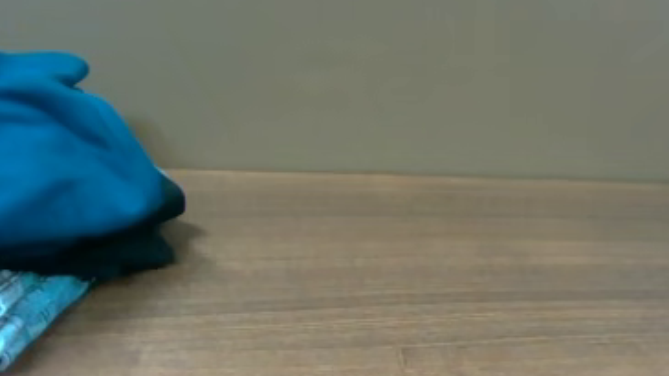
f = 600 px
Q1. Do you think pixel column 250, row 197 or pixel column 87, row 362 is closer to the camera?
[1] pixel column 250, row 197
[2] pixel column 87, row 362
A1. 2

Q2. Pixel column 312, row 90 — depth?
[1] 6 inches
[2] 12 inches
[3] 23 inches
A2. 3

Q3. Pixel column 497, row 211: more than 40 inches from the lens or not?
[1] Yes
[2] No
A3. 2

Q4. Where along the depth axis is pixel column 449, row 232, counting from the camera?
[1] 15 inches
[2] 21 inches
[3] 29 inches
[4] 41 inches
A4. 2

Q5. Estimate the camera's range to pixel column 30, row 50.
[1] 22 inches
[2] 54 inches
[3] 35 inches
A5. 1

Q6. Checking: how far is pixel column 184, row 164 from my camera right now?
[1] 24 inches
[2] 48 inches
A6. 1

Q7. how far is it pixel column 449, row 232 to pixel column 30, row 50
[1] 9 inches
[2] 16 inches
[3] 5 inches
[4] 3 inches
A7. 2

